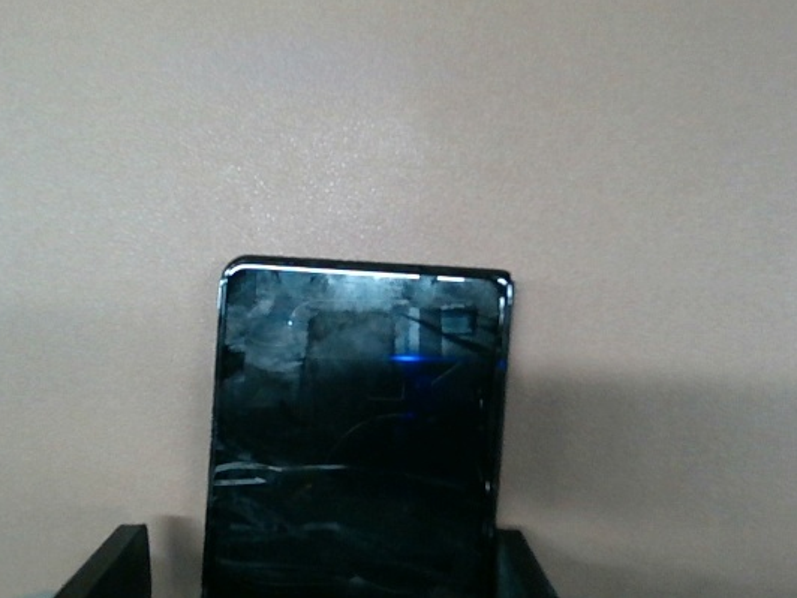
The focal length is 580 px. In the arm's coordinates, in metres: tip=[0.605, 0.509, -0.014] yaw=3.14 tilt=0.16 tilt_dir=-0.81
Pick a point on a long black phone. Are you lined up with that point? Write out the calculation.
Long black phone: pixel (355, 474)
Going straight down, the gripper lands at: (325, 543)
Gap right in the image: about 0.012 m
Gap up in the image: about 0.026 m
Image right, in the arm's axes = (cos(yaw), sin(yaw)) = (cos(3.14), sin(3.14)) = (-1.000, 0.002)
Image up, in the arm's axes = (-sin(yaw), cos(yaw)) = (-0.002, -1.000)
Move = gap right * image right + gap up * image up = 0.012 * (-1.000, 0.002) + 0.026 * (-0.002, -1.000) = (-0.012, -0.026) m
Target = tip + move = (0.605, 0.509) + (-0.012, -0.026) = (0.593, 0.483) m
Distance to move = sqrt((-0.012)^2 + (-0.026)^2) = 0.029 m
Lined up (within 0.02 m)? 0.029 >= 0.02, so no
